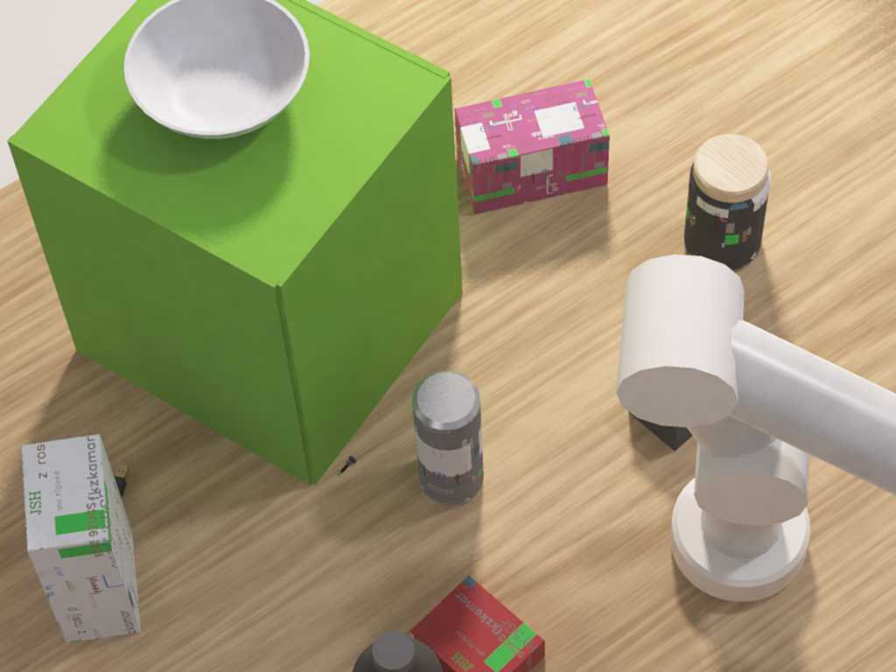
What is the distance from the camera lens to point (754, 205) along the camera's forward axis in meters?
1.93

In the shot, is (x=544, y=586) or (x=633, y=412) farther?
(x=544, y=586)

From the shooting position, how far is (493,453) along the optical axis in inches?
75.59

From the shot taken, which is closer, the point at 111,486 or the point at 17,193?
the point at 111,486

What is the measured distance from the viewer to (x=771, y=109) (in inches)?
82.50

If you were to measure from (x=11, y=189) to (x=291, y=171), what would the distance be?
1.519 ft

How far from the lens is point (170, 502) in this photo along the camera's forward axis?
6.254ft

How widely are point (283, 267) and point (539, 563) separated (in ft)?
1.19

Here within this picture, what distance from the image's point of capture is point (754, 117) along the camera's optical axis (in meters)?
2.09

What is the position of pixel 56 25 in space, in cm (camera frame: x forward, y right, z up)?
(327.0, -55.3, 43.8)

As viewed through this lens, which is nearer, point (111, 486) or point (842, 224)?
point (111, 486)

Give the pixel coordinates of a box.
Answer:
(80, 538)

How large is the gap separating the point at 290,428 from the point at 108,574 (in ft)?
0.62

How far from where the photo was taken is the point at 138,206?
169.4cm

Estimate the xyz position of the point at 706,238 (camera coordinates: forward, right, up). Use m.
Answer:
(1.967, 0.220, 0.083)

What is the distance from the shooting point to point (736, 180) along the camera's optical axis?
1912 mm

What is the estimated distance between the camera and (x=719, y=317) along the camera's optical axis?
1589 millimetres

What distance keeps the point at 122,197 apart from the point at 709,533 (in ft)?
1.73
